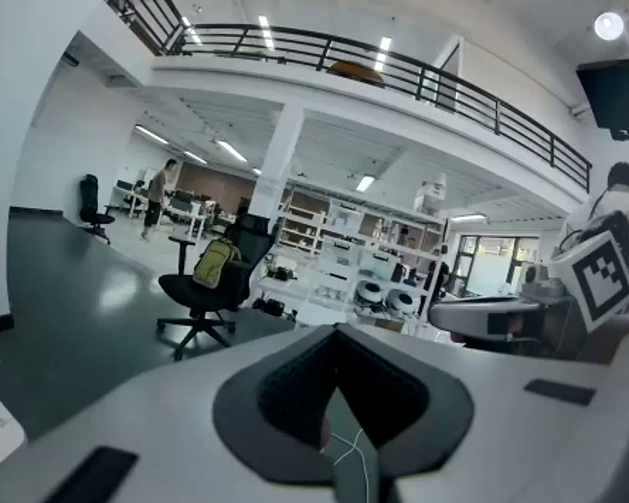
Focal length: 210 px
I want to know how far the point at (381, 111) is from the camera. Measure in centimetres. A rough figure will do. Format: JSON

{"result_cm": 199}

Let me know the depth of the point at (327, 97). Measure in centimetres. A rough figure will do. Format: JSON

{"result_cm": 200}

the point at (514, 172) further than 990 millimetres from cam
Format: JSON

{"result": true}

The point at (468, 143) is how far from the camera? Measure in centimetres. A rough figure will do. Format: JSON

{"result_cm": 196}

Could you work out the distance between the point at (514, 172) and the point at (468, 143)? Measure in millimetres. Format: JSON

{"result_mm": 787}

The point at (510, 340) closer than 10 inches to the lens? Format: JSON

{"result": true}

